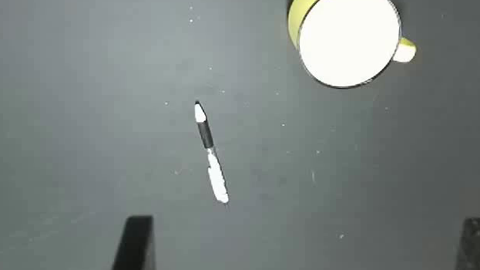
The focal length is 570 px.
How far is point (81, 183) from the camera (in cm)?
67.6
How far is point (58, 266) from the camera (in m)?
0.734
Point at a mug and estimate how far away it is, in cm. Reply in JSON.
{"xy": [345, 27], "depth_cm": 51.5}
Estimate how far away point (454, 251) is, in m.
0.751
